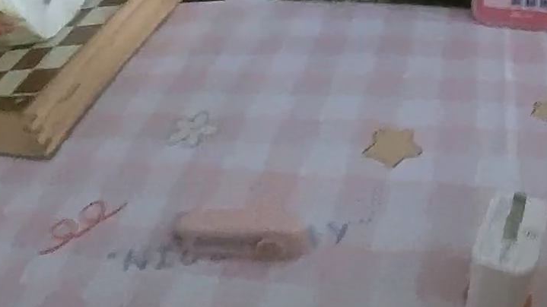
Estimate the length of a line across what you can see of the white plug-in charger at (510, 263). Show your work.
Physical size ≈ 2.8 cm
Edge pixels: (471, 254), (535, 269)
Size in the image = √((535 − 471)² + (269 − 254)²) = 66 px
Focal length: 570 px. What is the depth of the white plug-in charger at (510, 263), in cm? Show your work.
Depth = focal length × physical size / size in the image = 570 × 2.8 / 66 = 24.2 cm
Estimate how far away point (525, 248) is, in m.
0.234
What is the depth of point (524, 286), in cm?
24.0
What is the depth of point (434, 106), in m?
0.381
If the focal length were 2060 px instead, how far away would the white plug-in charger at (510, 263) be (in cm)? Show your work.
Depth = focal length × physical size / size in the image = 2060 × 2.8 / 66 = 87.4 cm
